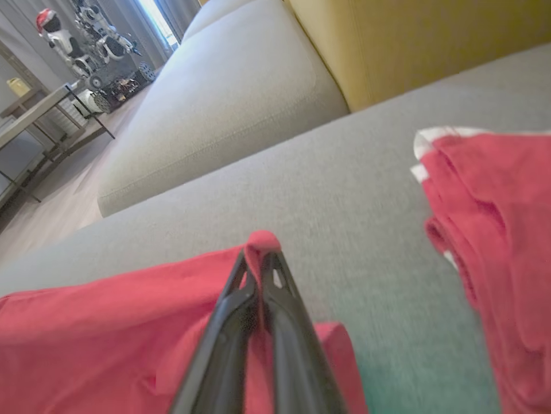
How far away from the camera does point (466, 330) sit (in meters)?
0.14

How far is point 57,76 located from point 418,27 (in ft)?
13.99

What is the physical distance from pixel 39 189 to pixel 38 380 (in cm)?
272.1

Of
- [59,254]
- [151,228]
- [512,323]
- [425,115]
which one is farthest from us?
[59,254]

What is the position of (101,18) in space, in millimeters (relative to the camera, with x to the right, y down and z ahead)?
(-1690, -1842, 2727)

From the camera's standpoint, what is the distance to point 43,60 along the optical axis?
317.6 cm

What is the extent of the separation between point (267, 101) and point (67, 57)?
354.0cm

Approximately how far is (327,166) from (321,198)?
4.4 centimetres

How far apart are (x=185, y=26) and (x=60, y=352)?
3.80 m

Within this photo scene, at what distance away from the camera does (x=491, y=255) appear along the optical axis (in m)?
0.11

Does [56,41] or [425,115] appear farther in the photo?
[56,41]

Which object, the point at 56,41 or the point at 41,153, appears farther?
the point at 56,41

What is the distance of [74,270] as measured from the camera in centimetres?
32.7

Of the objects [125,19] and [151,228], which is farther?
[125,19]

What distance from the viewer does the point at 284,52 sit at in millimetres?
640

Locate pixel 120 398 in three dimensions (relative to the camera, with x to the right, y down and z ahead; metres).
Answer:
(-0.081, 0.100, 0.134)

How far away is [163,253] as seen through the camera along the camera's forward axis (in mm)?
268

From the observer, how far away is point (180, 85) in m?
0.78

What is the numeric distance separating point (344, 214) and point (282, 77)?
425mm

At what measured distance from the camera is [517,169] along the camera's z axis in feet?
0.44

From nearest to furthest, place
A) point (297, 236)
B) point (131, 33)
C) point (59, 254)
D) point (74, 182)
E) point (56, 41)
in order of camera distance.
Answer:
point (297, 236)
point (59, 254)
point (74, 182)
point (56, 41)
point (131, 33)

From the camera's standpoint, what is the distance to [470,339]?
132mm

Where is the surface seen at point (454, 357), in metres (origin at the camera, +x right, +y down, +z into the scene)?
(0.084, 0.070, 0.130)
